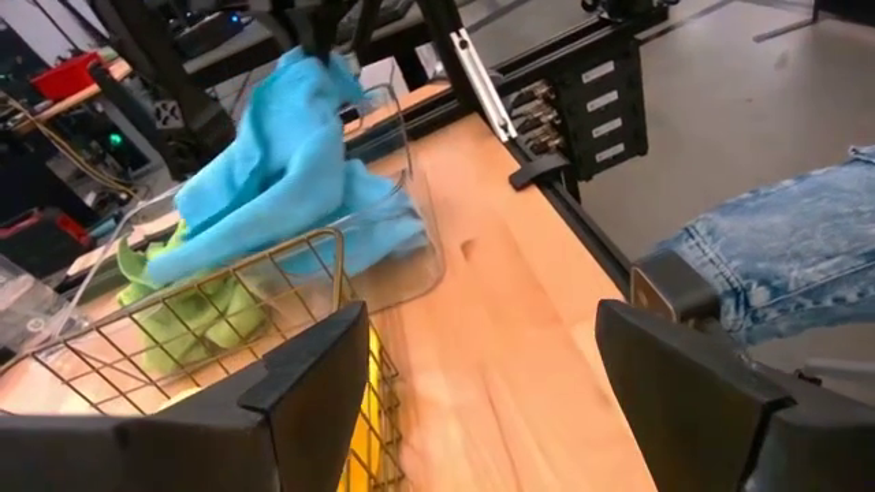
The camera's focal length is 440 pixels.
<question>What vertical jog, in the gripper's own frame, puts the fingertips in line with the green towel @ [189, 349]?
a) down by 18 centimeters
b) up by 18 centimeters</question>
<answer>a) down by 18 centimeters</answer>
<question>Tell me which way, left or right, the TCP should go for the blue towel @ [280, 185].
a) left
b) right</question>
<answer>a) left</answer>
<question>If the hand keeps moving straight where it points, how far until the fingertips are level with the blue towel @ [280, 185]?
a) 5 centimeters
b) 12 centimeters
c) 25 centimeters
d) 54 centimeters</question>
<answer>c) 25 centimeters</answer>
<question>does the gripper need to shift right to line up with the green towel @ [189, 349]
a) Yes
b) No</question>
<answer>b) No</answer>
